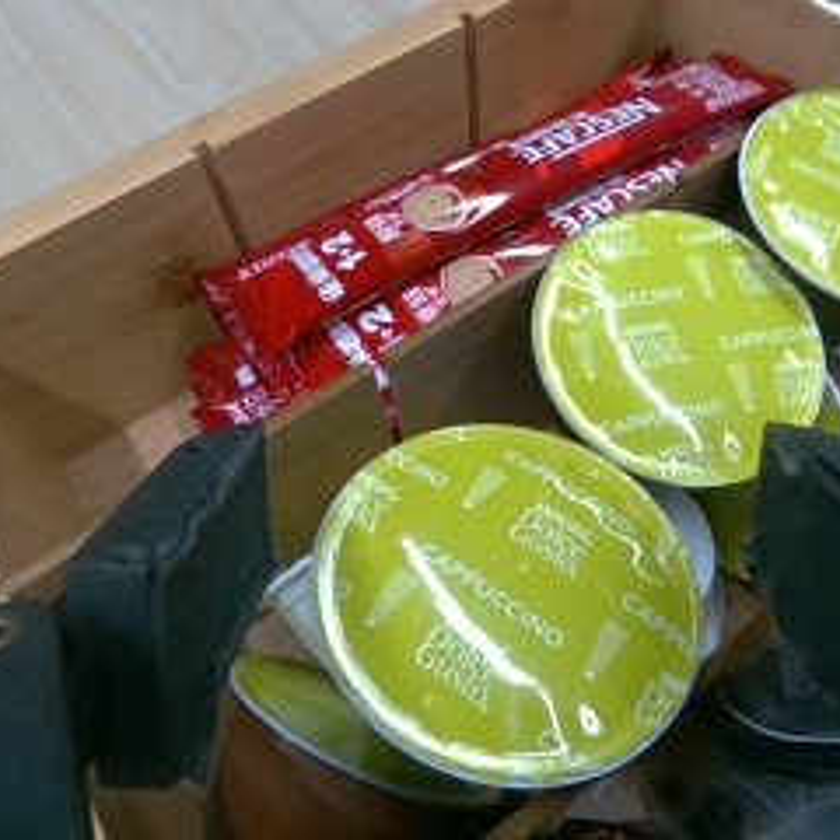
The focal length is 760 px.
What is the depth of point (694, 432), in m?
0.127
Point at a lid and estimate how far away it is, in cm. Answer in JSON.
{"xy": [509, 603], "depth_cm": 8.7}
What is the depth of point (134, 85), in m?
0.295
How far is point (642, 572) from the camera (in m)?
0.091
